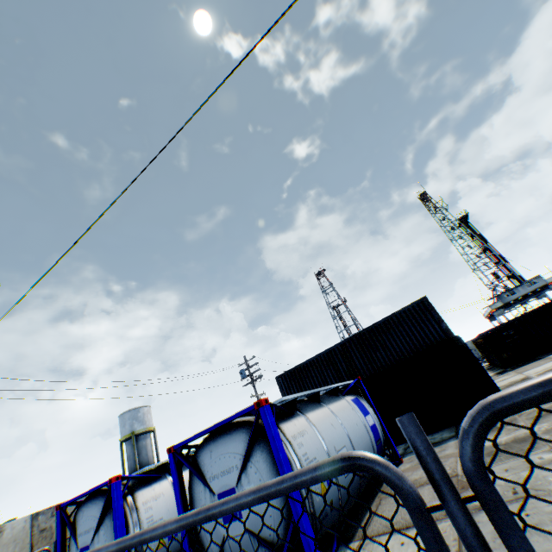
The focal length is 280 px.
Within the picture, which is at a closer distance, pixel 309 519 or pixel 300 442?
pixel 309 519

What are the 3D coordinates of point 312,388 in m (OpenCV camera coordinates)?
(2.61, 8.01, 19.64)

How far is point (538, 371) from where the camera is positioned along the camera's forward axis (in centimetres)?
1472

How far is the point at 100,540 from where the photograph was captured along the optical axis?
6941mm

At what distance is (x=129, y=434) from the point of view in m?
36.5

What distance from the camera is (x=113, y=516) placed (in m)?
6.84

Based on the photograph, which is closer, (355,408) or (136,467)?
(355,408)

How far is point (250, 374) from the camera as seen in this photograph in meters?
26.2

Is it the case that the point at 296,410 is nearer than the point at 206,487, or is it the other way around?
the point at 206,487

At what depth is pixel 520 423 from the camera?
809cm

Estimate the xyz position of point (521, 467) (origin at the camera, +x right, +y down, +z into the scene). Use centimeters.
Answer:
(499, 389, 561)

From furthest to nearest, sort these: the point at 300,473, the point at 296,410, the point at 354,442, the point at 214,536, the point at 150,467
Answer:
1. the point at 150,467
2. the point at 354,442
3. the point at 296,410
4. the point at 214,536
5. the point at 300,473

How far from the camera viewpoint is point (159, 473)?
857cm

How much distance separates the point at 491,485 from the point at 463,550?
505cm

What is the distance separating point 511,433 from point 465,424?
9820 mm

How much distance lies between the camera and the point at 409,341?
17.1m

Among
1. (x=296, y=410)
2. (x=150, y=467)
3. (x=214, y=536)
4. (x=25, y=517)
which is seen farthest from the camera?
(x=25, y=517)

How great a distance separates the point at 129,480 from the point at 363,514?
617cm

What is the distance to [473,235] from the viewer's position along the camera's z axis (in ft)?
183

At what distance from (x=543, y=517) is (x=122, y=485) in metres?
9.30

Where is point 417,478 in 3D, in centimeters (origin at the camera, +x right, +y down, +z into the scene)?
(385, 548, 748)

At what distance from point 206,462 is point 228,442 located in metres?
0.74

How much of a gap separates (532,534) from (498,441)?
4.74 m
